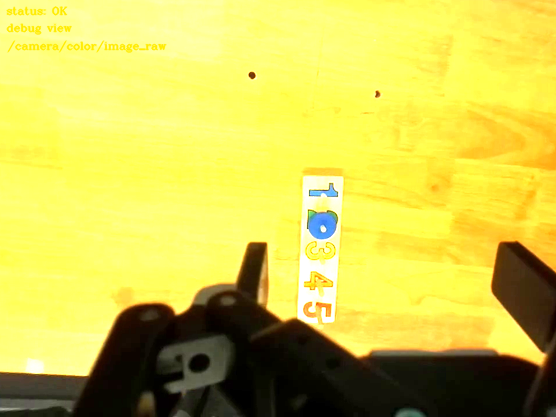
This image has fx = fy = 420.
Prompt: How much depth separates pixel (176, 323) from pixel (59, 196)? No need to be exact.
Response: Around 46 cm.

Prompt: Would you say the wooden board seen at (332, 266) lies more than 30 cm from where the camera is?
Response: Yes.

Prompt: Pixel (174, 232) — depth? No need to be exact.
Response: Around 58 cm.

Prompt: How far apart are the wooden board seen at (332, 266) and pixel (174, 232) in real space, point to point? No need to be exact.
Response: Around 22 cm.

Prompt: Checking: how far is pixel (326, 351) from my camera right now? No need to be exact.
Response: Around 9 cm.

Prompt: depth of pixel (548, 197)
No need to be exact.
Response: Around 58 cm.

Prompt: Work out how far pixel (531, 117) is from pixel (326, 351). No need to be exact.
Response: Around 59 cm.

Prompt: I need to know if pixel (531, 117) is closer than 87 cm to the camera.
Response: Yes.

